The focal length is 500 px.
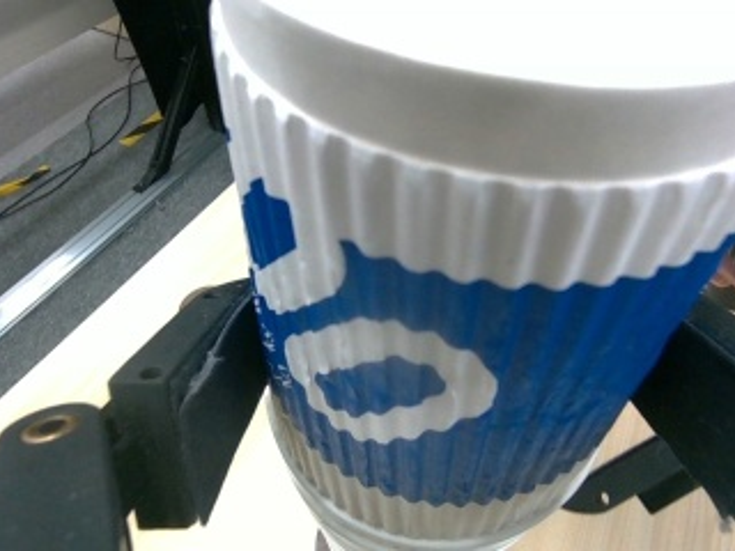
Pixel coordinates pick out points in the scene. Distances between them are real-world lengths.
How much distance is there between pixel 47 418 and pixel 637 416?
17.27 inches

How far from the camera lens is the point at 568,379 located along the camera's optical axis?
6.0 centimetres

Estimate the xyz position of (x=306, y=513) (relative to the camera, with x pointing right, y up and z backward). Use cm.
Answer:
(-4.3, -17.2, -36.1)

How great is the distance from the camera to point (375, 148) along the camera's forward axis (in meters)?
0.04

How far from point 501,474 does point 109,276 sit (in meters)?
1.40

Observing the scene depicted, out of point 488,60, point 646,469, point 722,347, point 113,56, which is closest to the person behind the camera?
point 488,60

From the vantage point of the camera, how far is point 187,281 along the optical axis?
1.601 feet

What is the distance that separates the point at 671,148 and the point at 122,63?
7.106 feet

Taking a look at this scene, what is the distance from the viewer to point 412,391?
0.206 feet

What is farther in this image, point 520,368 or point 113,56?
point 113,56

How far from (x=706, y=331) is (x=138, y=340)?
18.03 inches

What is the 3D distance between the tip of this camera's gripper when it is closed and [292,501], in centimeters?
30.7

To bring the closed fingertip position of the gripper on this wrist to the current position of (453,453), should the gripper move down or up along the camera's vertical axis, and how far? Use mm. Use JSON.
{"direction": "down", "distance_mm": 18}

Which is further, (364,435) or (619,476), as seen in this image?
(619,476)

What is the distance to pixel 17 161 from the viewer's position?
1545 millimetres

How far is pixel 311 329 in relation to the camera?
0.212ft

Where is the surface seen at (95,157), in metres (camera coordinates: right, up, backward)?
(-0.831, 0.362, -1.568)

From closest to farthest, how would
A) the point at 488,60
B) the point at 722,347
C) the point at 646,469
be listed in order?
the point at 488,60, the point at 722,347, the point at 646,469

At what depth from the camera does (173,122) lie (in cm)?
151.0

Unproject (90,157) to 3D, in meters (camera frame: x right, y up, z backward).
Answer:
(-0.844, 0.362, -1.567)

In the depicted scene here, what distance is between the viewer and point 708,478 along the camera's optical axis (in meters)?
0.07

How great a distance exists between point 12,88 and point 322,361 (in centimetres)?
213.1

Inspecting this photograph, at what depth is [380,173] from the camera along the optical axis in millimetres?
44

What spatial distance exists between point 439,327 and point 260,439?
372 mm

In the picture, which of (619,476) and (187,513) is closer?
(187,513)

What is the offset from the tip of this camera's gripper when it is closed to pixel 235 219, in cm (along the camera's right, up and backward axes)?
(-15.5, 6.7, -42.5)

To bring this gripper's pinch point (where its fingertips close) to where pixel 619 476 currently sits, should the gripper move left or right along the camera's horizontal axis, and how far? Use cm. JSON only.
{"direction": "right", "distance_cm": 4.5}
